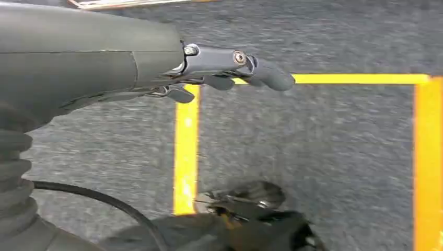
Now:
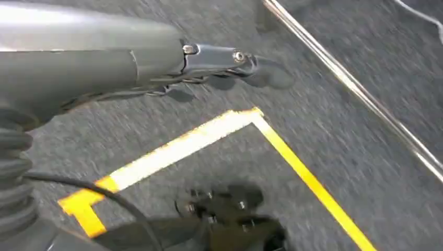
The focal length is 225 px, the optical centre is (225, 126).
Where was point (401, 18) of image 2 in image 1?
out of view
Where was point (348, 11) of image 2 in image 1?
out of view
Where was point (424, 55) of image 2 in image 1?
out of view
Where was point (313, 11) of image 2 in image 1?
out of view
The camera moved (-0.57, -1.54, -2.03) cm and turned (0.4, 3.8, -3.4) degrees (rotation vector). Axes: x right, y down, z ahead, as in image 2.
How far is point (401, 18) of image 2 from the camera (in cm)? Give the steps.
In image 1: out of view, so can't triangulate
Depth ≈ 63.3 cm
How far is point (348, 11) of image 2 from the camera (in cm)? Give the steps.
In image 1: out of view, so can't triangulate
Depth ≈ 63.9 cm
